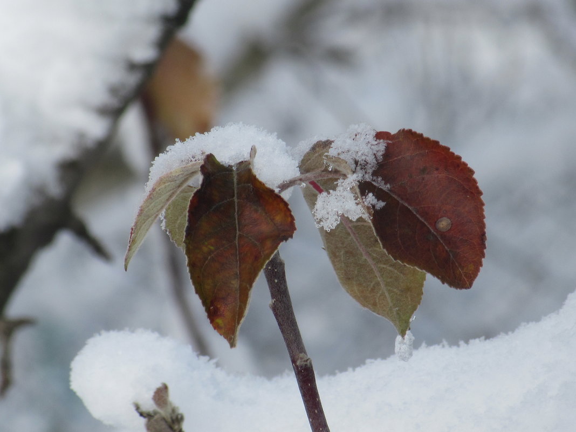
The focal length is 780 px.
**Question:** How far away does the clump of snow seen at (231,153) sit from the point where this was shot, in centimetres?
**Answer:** about 22.0cm

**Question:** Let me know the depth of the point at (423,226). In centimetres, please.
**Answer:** about 21.3cm

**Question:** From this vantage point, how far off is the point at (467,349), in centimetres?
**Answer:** about 26.7cm

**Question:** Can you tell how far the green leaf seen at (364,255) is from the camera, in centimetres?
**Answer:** about 23.3cm

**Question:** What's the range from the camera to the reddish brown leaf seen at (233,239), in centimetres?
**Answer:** about 20.4cm

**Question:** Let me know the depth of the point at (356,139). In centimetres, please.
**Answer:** about 22.0cm

